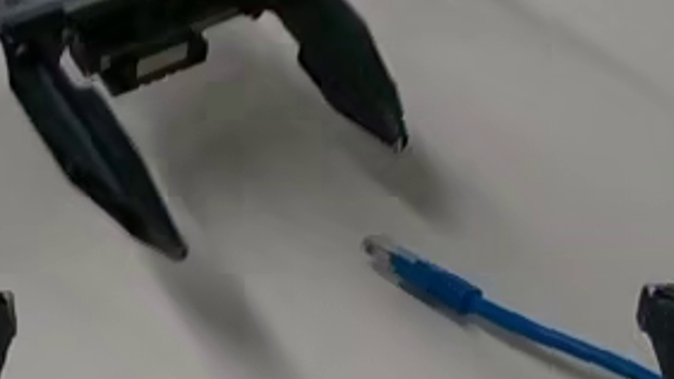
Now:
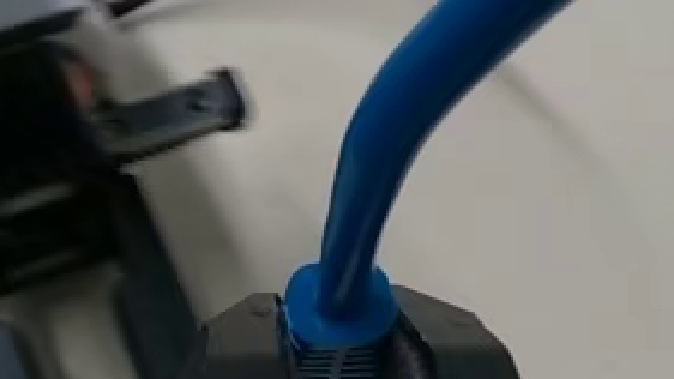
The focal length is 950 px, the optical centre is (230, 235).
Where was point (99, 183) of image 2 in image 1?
moved
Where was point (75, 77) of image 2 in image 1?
moved
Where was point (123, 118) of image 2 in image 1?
moved
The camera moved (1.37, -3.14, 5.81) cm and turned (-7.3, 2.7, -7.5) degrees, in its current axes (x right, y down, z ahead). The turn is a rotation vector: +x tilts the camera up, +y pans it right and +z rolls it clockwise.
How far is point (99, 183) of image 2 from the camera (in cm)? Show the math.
Same point in image 1: it moved, so can't triangulate
Depth ≈ 20.0 cm
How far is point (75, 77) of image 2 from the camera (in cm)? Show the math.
Same point in image 1: it moved, so can't triangulate
Depth ≈ 19.8 cm
